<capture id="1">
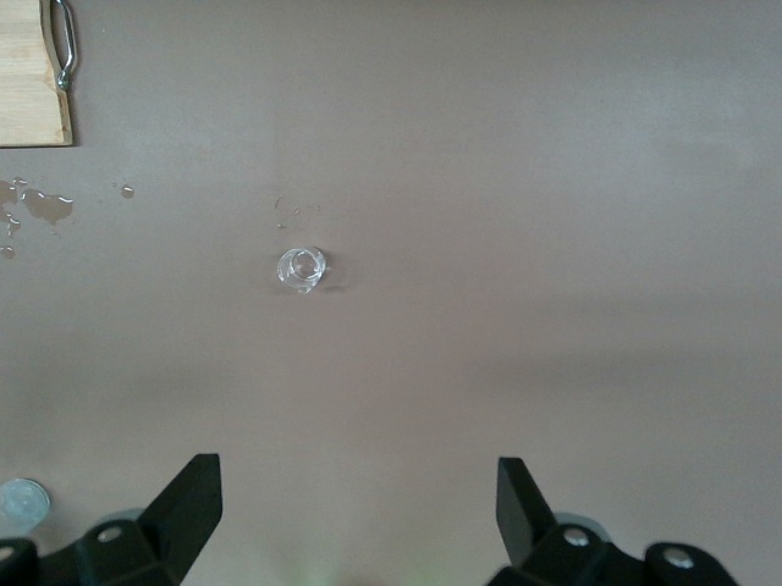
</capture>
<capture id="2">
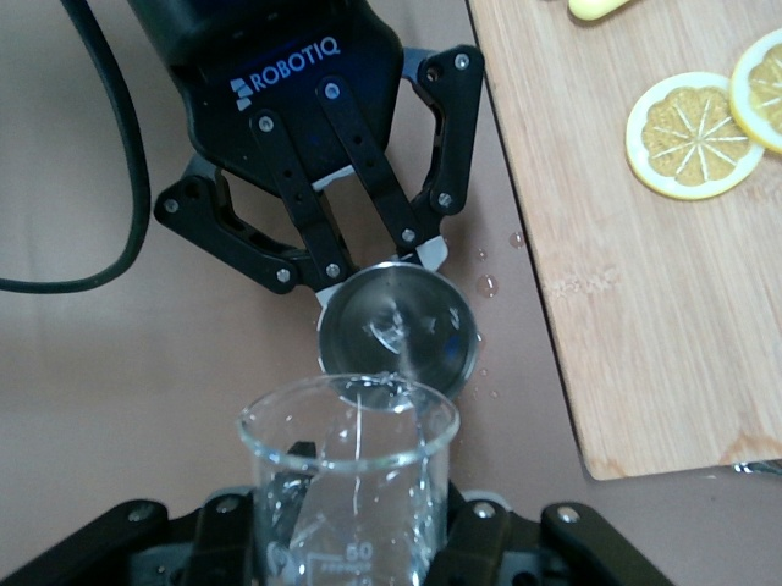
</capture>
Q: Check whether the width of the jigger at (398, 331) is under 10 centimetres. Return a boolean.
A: True
